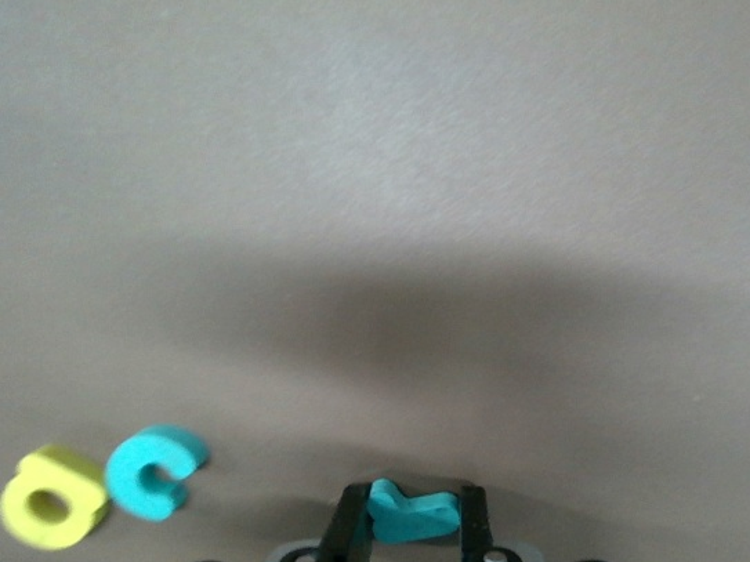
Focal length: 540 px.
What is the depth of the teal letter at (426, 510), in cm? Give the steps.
True size ≈ 2.6 cm
Edge pixels: (368, 510), (460, 510)
Size in the image = 460 - 368 = 92 px
Distance = focal length * true size / size in the image = 540 * 2.6 / 92 = 15.3 cm
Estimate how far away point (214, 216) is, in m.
0.14
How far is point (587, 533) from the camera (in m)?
0.16
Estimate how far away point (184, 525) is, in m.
0.16
